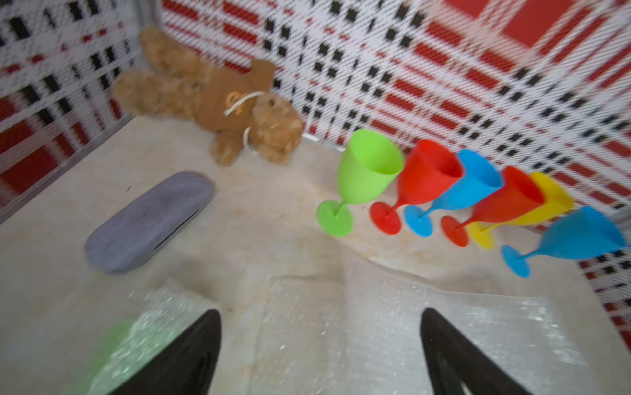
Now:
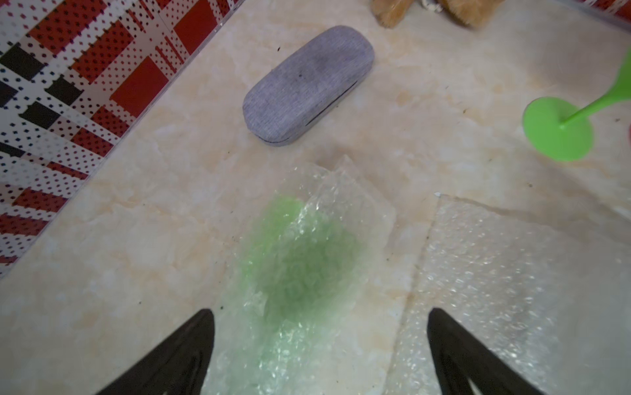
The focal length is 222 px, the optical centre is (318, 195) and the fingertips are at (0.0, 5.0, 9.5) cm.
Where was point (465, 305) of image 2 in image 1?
[292, 355]
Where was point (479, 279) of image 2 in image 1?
[298, 332]
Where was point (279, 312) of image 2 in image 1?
out of view
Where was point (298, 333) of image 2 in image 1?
out of view
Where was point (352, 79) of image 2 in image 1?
[193, 209]
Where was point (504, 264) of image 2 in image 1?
[310, 315]
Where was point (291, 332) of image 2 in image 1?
out of view
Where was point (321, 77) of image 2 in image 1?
[166, 212]
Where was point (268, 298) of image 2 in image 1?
out of view
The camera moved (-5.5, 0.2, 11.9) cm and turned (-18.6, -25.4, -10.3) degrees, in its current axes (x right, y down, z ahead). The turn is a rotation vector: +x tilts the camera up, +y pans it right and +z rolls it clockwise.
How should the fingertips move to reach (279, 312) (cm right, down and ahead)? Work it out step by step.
In image 1: out of view, so can't triangulate
Depth by eye ≈ 12.7 cm
Right of the camera ≈ -2.2 cm
Down from the camera ≈ 6.3 cm
From the fingertips = (right, down, depth) - fingertips = (-2.2, 6.3, 12.7) - (0.0, 5.0, 9.5) = (-2.2, 1.3, 3.2) cm
Would the fingertips close on that exact spot? no
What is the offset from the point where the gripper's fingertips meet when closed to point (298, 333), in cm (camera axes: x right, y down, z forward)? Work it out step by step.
In image 1: out of view, so can't triangulate
Depth by eye ≈ 12.8 cm
Right of the camera ≈ -1.2 cm
Down from the camera ≈ 7.5 cm
From the fingertips = (right, down, depth) - fingertips = (-1.2, 7.5, 12.8) - (0.0, 5.0, 9.5) = (-1.2, 2.5, 3.3) cm
Would the fingertips close on that exact spot? no
